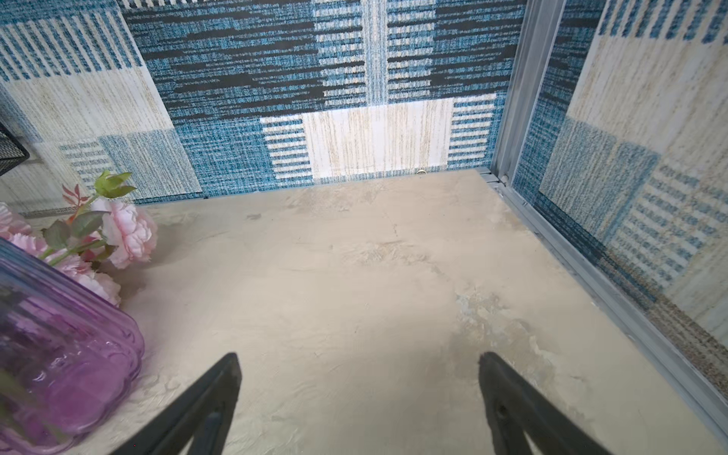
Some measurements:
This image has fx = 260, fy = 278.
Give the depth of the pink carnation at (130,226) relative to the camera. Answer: About 28.7 cm.
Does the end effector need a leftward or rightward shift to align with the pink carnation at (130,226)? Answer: Left.
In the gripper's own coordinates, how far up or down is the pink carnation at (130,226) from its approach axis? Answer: Down by 4.1 cm.
